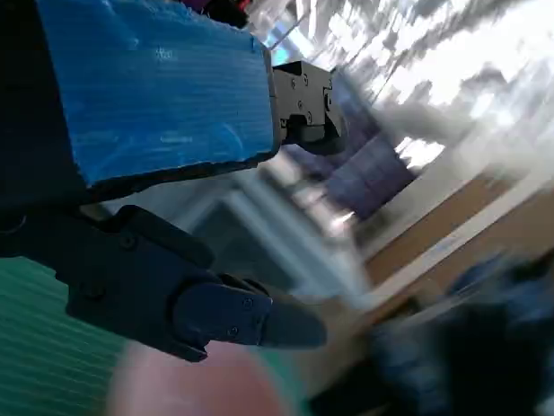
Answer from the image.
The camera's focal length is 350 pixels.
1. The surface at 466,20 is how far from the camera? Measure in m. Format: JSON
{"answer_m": 3.48}
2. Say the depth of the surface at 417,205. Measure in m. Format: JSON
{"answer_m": 4.09}
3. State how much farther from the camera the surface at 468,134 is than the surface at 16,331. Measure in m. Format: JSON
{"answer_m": 3.41}
